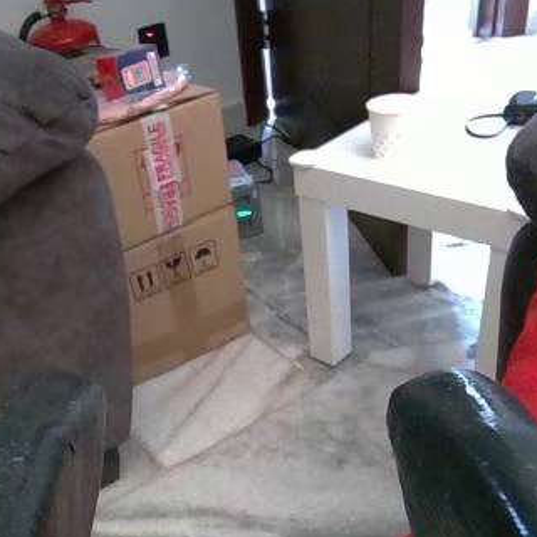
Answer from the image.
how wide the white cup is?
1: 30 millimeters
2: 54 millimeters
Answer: 2
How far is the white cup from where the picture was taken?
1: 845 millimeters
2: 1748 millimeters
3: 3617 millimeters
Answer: 1
